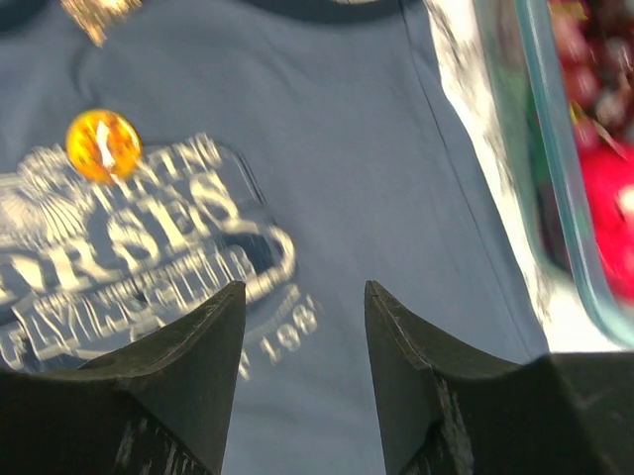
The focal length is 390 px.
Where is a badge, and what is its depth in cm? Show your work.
Location: (102, 141)
Edge pixels: (78, 171), (128, 121)
Span in the image = √((128 - 78)² + (171 - 121)²) = 71 px
Actual span ≈ 4.4 cm
Depth = focal length · actual span / span in the image = 390 · 4.4 / 71 = 24.2 cm
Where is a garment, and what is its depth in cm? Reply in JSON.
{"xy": [309, 172], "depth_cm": 26.4}
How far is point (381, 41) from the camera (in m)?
0.268
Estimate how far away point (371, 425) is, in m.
0.288
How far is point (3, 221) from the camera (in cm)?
24.0
